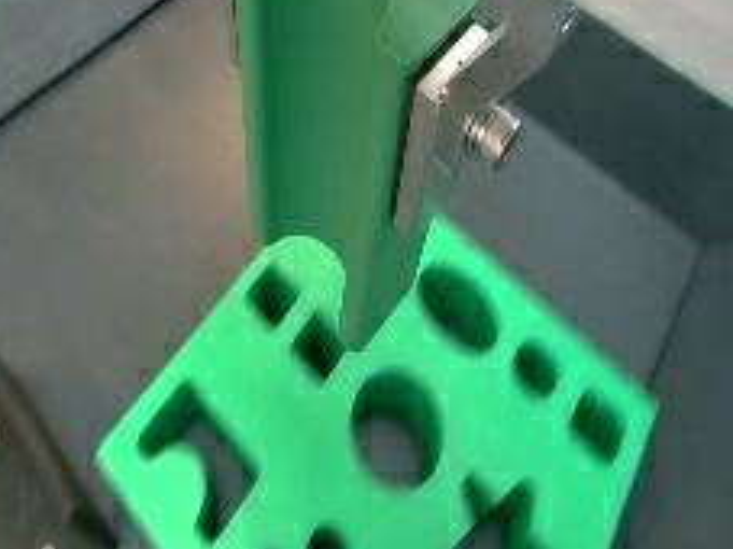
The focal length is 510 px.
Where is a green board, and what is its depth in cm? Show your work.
Location: (521, 431)
Endpoints: (121, 423), (650, 423)
Size in the image = 650 - 121 = 529 px
Physical size ~ 30.2 cm
Distance from the camera = focal length * physical size / size in the image = 510 * 30.2 / 529 = 29.1 cm
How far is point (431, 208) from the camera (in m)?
0.125
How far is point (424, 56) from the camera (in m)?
0.102
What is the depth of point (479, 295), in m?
0.328
